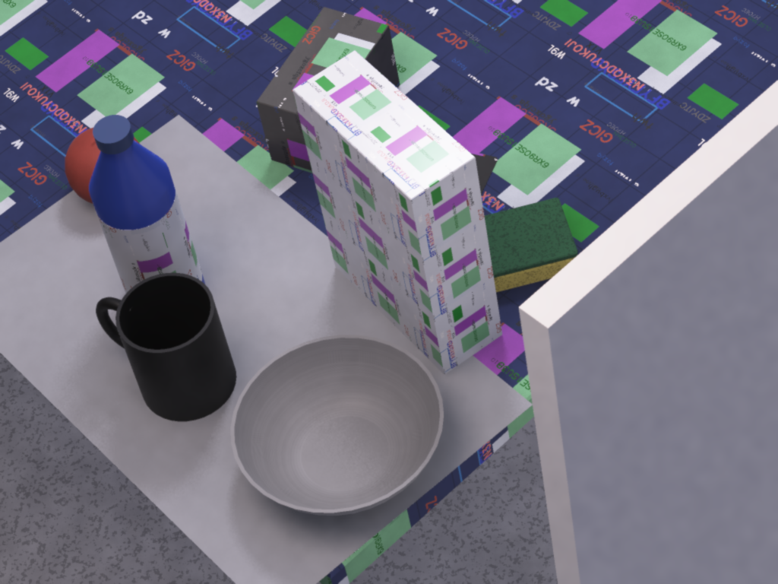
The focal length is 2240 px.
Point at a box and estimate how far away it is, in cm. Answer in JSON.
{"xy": [401, 210], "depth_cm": 167.1}
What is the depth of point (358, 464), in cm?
176.6
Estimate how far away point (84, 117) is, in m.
2.046
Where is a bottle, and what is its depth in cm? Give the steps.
Location: (138, 207)
Endpoints: (98, 218), (176, 193)
Size in the image = √((176 - 98)² + (218 - 193)²) = 82 px
Physical size ≈ 6.5 cm
Distance from the camera = focal length × physical size / size in the image = 2240 × 6.5 / 82 = 177.6 cm
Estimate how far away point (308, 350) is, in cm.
179.3
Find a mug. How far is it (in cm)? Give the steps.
Location: (167, 324)
Endpoints: (142, 280), (204, 417)
Size in the image = √((204 - 142)² + (417 - 280)²) = 150 px
Physical size ≈ 12.2 cm
Distance from the camera = focal length × physical size / size in the image = 2240 × 12.2 / 150 = 182.2 cm
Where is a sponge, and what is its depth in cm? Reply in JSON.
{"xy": [529, 243], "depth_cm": 185.2}
